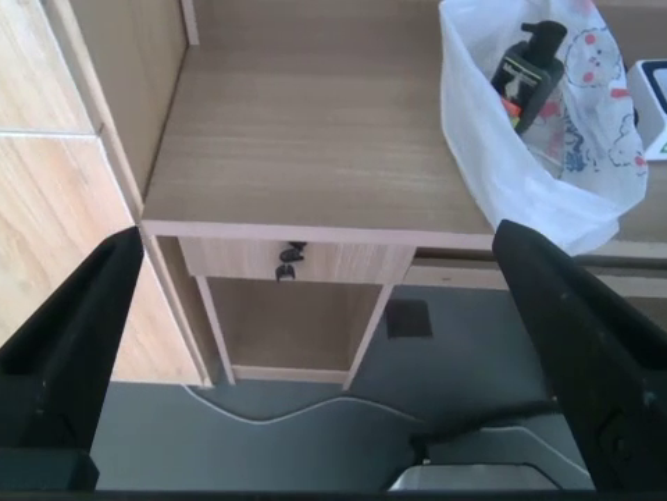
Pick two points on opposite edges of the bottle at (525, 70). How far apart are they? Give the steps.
Physical span ≈ 6.3 cm
Edge pixels: (504, 57), (554, 87)
Span in pixels = √((554 - 504)² + (87 - 57)²) = 58 px
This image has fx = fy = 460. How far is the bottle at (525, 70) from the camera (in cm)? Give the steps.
Distance = focal length × physical span / span in pixels = 460 × 6.3 / 58 = 50.0 cm
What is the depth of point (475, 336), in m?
1.193
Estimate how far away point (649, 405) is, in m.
0.075
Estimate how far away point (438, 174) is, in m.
0.538
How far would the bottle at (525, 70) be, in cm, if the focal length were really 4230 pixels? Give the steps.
Distance = focal length × physical span / span in pixels = 4230 × 6.3 / 58 = 459.5 cm
